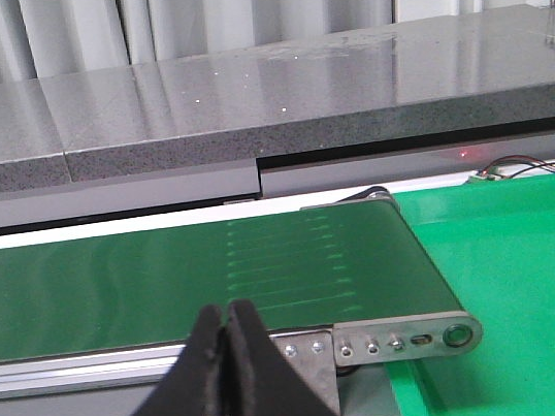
[request] How far off are the gripper fingertips from the green tray at (480, 406) (centimeters)?
[reply] Approx. 26.2cm
